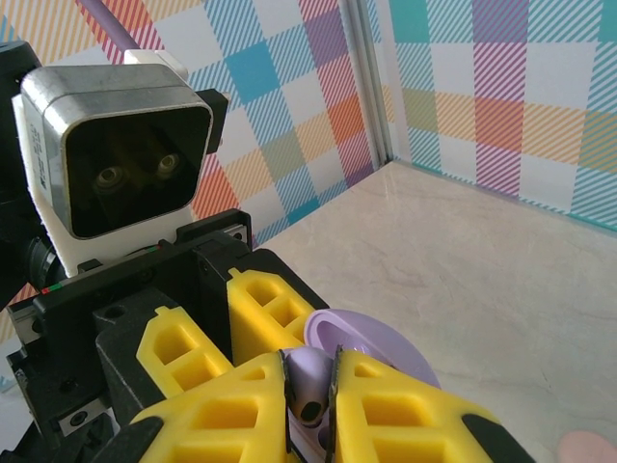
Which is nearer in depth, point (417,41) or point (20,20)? Point (20,20)
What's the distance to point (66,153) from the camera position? 9.1 centimetres
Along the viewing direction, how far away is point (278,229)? 86.6 centimetres
